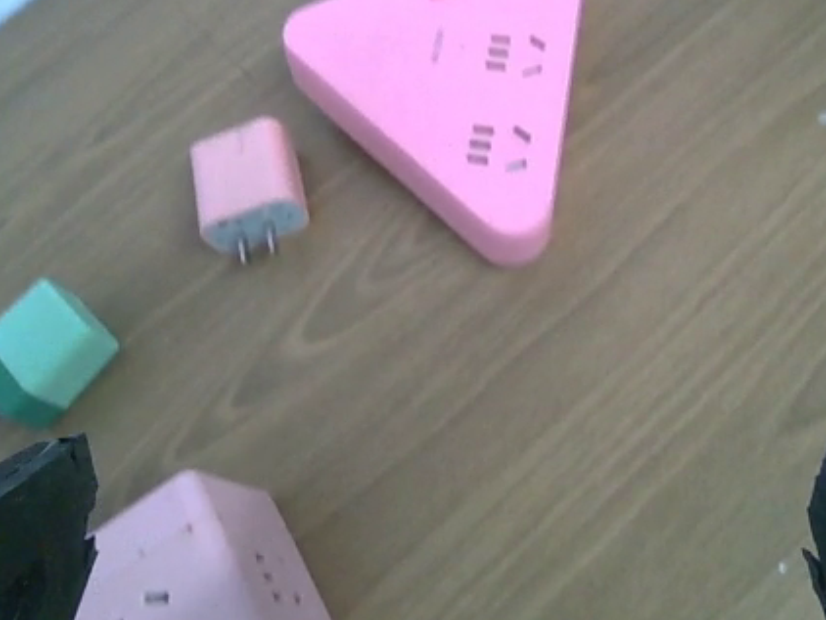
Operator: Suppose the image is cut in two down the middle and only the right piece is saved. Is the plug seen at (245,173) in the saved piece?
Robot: no
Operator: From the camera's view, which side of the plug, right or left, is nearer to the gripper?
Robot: right
